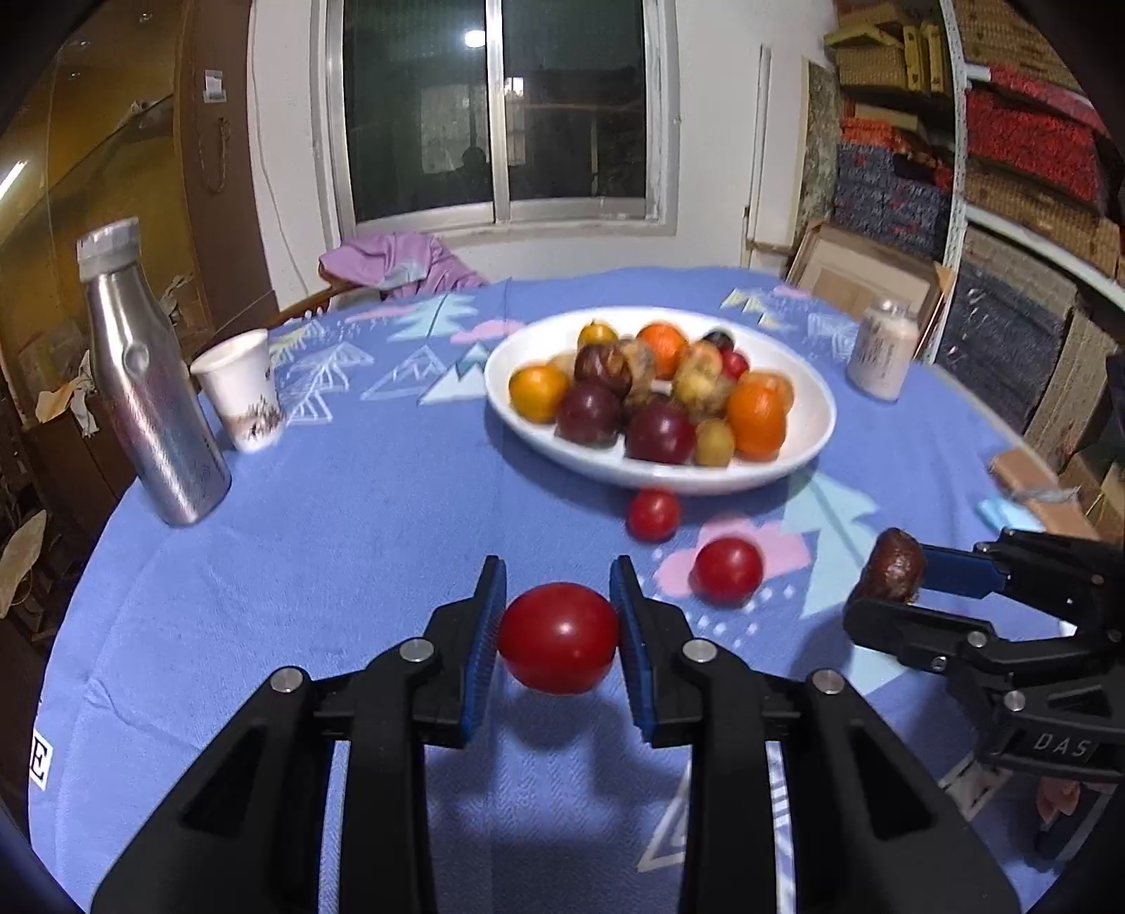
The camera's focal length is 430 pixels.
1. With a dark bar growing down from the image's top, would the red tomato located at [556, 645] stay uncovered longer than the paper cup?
yes
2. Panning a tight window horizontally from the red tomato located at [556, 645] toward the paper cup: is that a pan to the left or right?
left
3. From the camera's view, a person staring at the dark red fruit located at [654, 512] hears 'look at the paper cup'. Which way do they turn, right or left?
left
